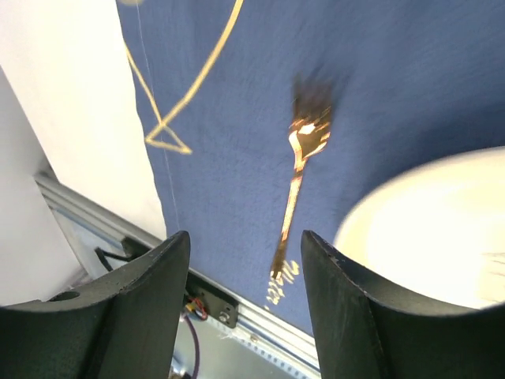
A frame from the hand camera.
**Question:** If the navy cloth at 237,95 had to go to where the cream plate at 426,237 is, what would the move be in the camera's left/right, up/down and forward/back directions? (Unit: centimeters)
**Answer:** Right by 11 centimeters / down by 9 centimeters / back by 2 centimeters.

**Question:** On screen, must the copper-coloured fork at 293,197 move down or up to reach the navy cloth at 237,95?
**Answer:** Up.

**Question:** in the frame, does the copper-coloured fork at 293,197 sit left or right of the cream plate at 426,237?
**Answer:** Left.

**Question:** fingertips past the copper-coloured fork at 293,197 after moving the gripper 9 centimeters forward? Return a boolean.
**Answer:** True

